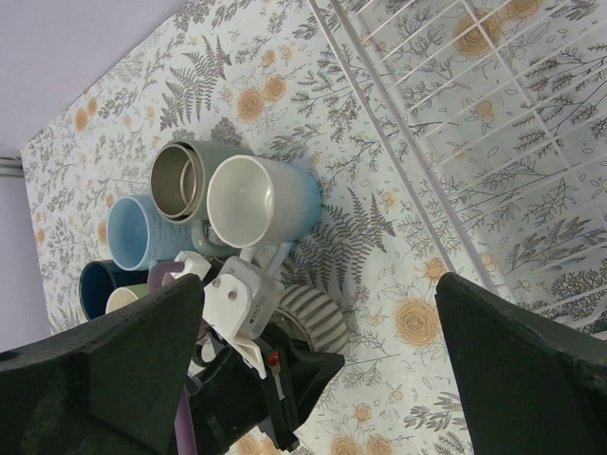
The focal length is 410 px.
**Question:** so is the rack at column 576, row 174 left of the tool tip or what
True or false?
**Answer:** False.

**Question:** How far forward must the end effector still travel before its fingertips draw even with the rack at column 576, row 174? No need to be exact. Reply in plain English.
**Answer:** Approximately 156mm.

